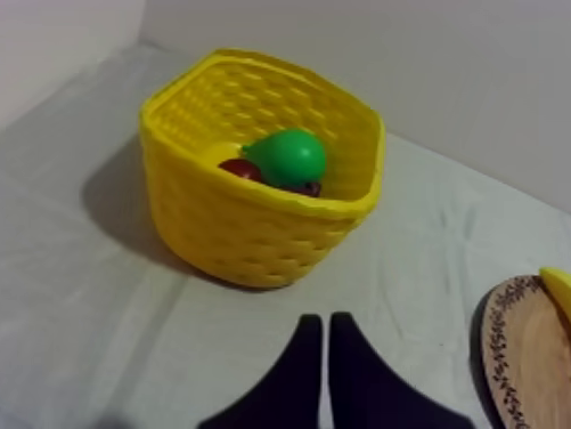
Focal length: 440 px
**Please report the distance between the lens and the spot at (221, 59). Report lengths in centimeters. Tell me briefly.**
About 42.1cm.

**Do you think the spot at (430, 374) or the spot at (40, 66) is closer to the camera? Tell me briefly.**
It's the spot at (430, 374).

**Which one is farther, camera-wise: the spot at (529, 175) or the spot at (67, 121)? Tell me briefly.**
The spot at (529, 175) lies farther out.

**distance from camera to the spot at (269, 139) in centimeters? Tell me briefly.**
Its depth is about 42.6cm.

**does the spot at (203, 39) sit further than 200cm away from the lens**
Nope.

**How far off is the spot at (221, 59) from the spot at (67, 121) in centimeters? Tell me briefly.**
I'd say 19.4cm.

